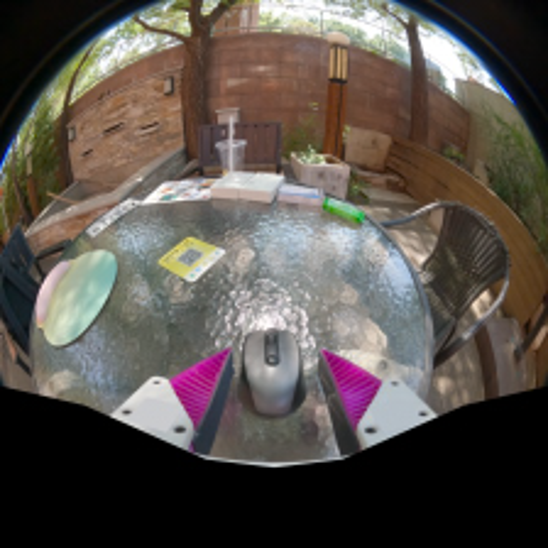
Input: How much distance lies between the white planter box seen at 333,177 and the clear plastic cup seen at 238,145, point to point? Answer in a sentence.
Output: distance from the white planter box seen at 333,177 to the clear plastic cup seen at 238,145 is roughly 1.315 m
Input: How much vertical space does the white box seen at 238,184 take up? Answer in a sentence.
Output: In this pose, the height of the white box seen at 238,184 is 0.031 m.
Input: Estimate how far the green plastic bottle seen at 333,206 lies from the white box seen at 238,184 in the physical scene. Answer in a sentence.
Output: The distance of the white box seen at 238,184 from the green plastic bottle seen at 333,206 is about 0.228 m.
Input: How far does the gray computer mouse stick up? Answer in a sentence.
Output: As it sits, the gray computer mouse is 0.036 m tall.
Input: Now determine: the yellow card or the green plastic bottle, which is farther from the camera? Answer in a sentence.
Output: Out of the yellow card and the green plastic bottle, the one further from the camera is the green plastic bottle.
